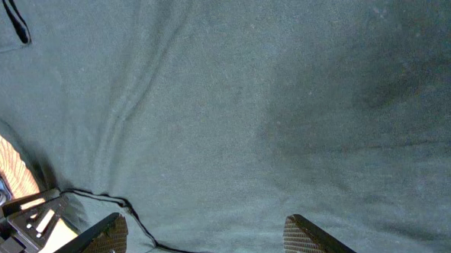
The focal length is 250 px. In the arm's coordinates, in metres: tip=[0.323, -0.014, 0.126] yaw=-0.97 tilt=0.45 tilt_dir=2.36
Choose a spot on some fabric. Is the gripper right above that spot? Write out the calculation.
Fabric: pixel (239, 113)
Where the gripper would land: (276, 106)
Offset right in the picture: about -0.030 m
Offset up in the picture: about -0.013 m
Picture right, in the arm's axes = (cos(yaw), sin(yaw)) = (cos(-0.97), sin(-0.97)) = (0.565, -0.825)
Picture up, in the arm's axes = (-sin(yaw), cos(yaw)) = (0.825, 0.565)
Move = offset right * picture right + offset up * picture up = -0.030 * (0.565, -0.825) + (-0.013) * (0.825, 0.565) = (-0.028, 0.017) m
Target = tip + move = (0.323, -0.014) + (-0.028, 0.017) = (0.295, 0.003) m
Length of the move = sqrt((-0.028)^2 + 0.017^2) = 0.033 m
Lined up (within 0.02 m)? 0.033 >= 0.02, so no
